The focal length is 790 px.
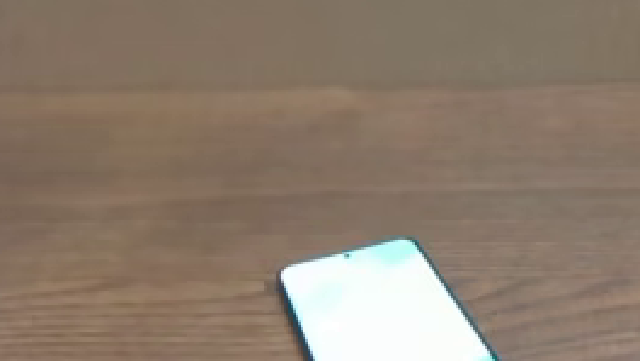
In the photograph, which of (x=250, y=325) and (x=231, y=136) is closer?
(x=250, y=325)

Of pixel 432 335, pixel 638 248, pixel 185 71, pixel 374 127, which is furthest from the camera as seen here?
pixel 185 71

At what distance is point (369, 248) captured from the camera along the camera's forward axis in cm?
41.3

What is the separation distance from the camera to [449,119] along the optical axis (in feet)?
1.847

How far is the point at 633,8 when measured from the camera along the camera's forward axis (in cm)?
57.3

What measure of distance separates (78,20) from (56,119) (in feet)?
0.267

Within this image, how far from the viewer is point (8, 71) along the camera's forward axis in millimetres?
662

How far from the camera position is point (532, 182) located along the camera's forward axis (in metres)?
0.475

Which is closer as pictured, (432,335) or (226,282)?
(432,335)

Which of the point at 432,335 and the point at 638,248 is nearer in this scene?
the point at 432,335

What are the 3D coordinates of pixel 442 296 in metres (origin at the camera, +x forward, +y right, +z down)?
(0.372, 0.059, 0.056)

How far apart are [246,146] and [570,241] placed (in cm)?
23.4

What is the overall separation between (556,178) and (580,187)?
0.017 m

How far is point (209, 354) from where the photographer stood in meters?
0.368

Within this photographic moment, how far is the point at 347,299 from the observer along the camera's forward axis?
1.242 ft

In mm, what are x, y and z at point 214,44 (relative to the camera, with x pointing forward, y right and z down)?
(630, -80, -105)

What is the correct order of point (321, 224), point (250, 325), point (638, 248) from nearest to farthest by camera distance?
point (250, 325), point (638, 248), point (321, 224)

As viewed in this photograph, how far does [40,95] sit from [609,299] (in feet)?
1.555

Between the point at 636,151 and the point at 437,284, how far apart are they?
0.207 m

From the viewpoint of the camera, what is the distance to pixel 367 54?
617 mm

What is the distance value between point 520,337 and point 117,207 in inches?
10.21

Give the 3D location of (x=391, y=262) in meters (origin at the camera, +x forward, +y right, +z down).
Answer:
(0.400, 0.037, 0.042)

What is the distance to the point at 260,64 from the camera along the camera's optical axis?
2.071ft
